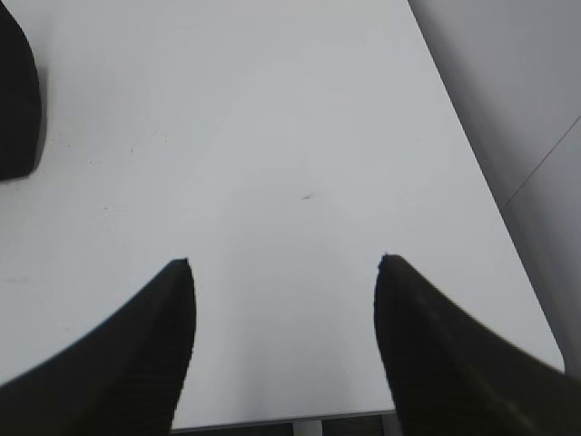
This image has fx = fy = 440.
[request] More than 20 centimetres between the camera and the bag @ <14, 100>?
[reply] yes
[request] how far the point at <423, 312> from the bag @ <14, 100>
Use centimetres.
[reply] 40.7 centimetres
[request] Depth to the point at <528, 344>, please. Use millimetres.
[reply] 340 millimetres
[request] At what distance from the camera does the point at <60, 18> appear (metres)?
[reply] 0.517 metres
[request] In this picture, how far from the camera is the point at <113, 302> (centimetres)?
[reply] 34.0 centimetres
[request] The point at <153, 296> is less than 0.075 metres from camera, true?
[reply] no
